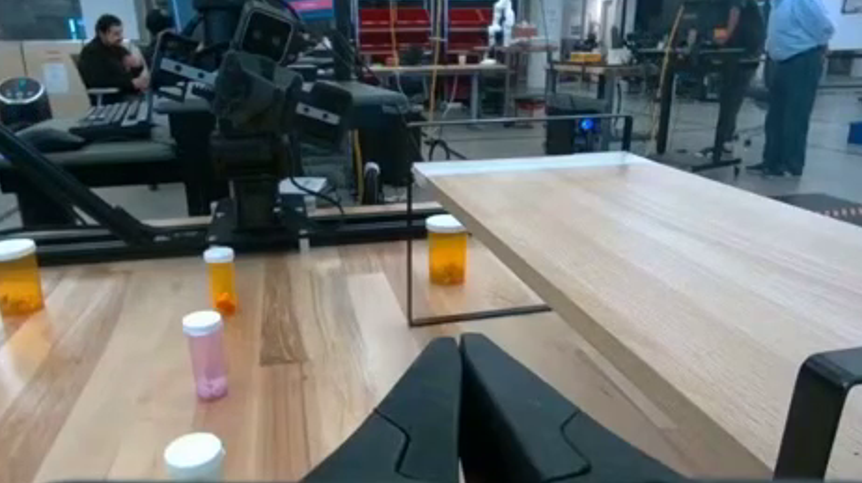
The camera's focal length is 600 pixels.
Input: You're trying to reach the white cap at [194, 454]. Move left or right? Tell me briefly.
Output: Going by the photo, left.
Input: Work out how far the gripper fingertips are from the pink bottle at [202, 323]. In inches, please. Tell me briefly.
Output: That's about 13.6 inches.
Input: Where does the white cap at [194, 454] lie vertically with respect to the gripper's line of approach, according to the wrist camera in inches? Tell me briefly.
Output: Around 5.2 inches down, I think.
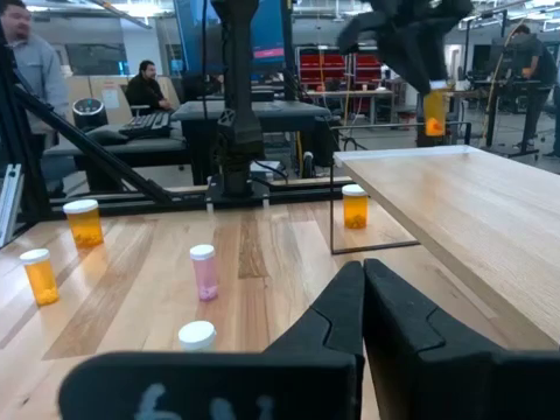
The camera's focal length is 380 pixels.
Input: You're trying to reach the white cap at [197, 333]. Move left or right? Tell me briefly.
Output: Going by the photo, left.
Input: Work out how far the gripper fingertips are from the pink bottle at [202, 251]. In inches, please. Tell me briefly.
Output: That's about 13.7 inches.
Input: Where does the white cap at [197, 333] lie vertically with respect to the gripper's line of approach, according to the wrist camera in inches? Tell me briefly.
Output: Around 5.1 inches down, I think.
